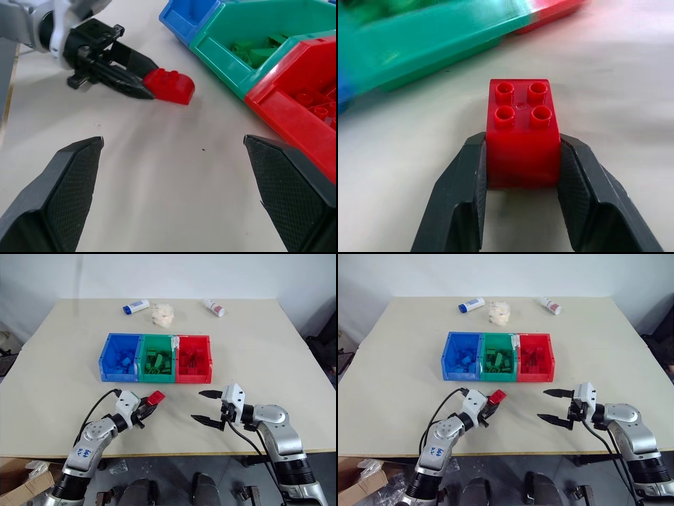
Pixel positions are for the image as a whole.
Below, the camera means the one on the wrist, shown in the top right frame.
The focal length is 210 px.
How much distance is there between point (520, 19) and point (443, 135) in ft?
0.348

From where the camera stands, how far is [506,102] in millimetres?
103

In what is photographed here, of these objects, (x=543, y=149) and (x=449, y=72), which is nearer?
(x=543, y=149)

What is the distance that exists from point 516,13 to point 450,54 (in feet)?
0.203

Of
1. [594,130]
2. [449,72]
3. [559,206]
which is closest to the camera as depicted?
[559,206]

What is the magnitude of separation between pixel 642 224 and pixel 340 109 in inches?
6.70

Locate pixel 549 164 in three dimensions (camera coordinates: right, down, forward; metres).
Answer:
(0.018, 0.016, 0.087)

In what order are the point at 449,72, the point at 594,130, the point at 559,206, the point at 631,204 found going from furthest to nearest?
1. the point at 449,72
2. the point at 594,130
3. the point at 559,206
4. the point at 631,204

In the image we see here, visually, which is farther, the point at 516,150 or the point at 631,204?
the point at 516,150

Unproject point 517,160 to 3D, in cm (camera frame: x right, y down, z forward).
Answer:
(0.5, 1.4, 8.8)

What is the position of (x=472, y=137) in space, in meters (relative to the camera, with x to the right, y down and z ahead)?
(-0.015, 0.005, 0.091)

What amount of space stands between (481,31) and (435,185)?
11.1 cm

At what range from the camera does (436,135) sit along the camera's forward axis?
11.4cm

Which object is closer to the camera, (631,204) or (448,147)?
(631,204)

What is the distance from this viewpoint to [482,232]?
0.085 meters

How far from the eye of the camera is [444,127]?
116 millimetres

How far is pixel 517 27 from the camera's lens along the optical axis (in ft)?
0.513

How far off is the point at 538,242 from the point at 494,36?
129 millimetres

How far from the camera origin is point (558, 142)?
8.7 centimetres

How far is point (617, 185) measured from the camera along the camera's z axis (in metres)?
0.066

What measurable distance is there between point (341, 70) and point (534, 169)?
112mm

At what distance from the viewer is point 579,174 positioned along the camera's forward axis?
0.229 ft

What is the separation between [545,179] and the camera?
0.089 m
